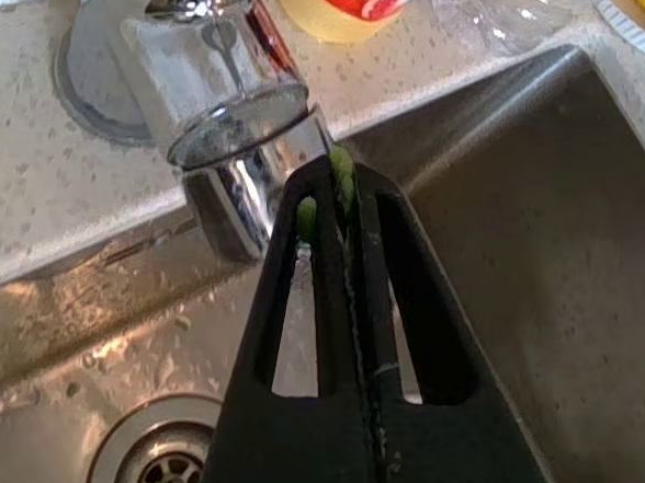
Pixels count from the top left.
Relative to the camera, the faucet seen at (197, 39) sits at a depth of 18cm.
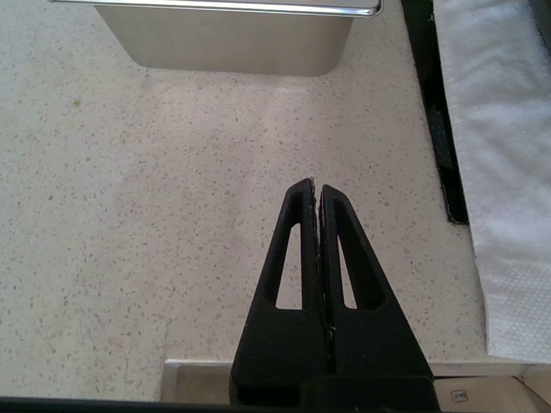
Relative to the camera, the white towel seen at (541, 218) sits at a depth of 29cm.
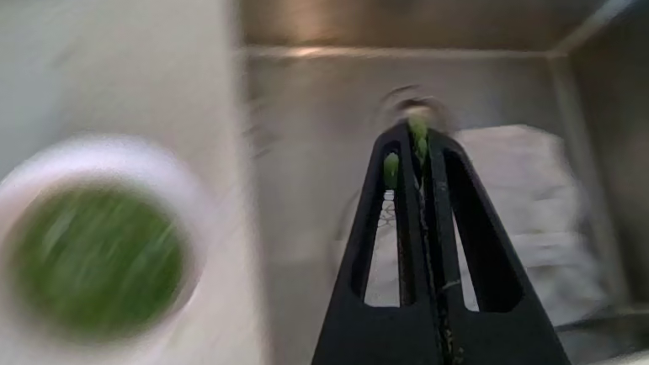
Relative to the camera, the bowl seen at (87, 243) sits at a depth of 32cm.
